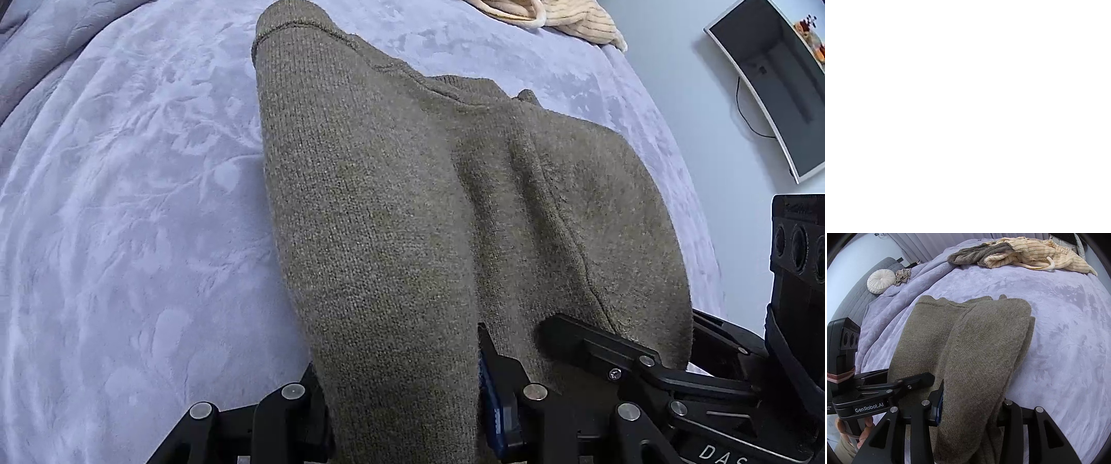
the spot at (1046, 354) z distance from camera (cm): 16.3
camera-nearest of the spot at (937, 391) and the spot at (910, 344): spot at (937, 391)
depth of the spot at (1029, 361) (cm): 17.4
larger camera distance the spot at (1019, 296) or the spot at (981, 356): spot at (1019, 296)
